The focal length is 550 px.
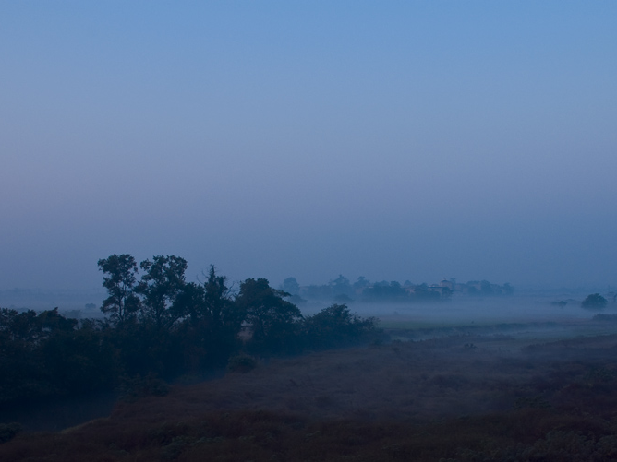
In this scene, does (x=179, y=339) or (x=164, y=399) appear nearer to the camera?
(x=164, y=399)

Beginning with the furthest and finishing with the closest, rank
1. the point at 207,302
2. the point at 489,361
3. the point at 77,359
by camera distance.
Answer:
the point at 207,302 → the point at 489,361 → the point at 77,359

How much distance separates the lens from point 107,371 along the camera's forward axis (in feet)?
101

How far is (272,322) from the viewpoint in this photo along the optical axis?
46981 mm

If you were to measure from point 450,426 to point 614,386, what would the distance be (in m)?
10.5

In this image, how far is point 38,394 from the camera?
26638 mm

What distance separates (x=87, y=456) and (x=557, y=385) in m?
19.3

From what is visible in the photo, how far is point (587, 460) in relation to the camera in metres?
11.7

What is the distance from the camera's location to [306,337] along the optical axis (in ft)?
162

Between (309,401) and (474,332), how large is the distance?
44528 millimetres

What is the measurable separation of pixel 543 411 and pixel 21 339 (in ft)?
81.1

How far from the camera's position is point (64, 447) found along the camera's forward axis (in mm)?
14668

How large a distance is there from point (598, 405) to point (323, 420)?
30.0 ft

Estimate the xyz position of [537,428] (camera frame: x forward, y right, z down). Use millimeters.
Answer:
(15128, 6129, 5333)

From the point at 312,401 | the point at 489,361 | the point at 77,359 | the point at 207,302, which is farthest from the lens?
the point at 207,302

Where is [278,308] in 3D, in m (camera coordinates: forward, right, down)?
(47.61, -2.67, 6.80)

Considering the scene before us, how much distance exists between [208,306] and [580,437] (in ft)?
106

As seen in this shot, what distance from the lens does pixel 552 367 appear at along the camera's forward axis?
31.4 metres

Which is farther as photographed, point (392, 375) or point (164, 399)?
point (392, 375)

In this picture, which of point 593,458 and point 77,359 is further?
point 77,359

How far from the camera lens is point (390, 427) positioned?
16.5m

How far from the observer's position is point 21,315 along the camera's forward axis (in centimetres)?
2852

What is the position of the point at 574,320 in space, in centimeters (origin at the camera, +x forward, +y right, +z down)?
(7836, 3674, 1249)
